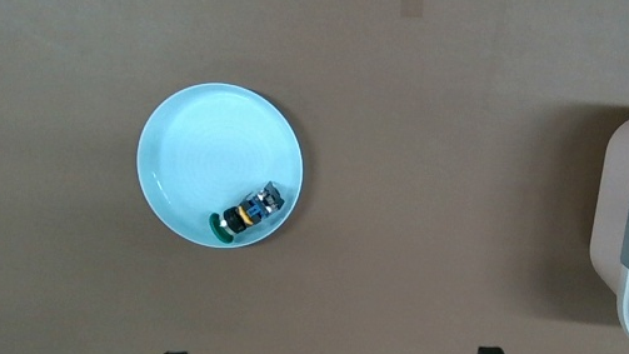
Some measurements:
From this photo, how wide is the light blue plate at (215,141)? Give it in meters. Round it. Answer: 0.18
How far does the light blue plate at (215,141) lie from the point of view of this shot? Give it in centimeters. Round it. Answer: 55
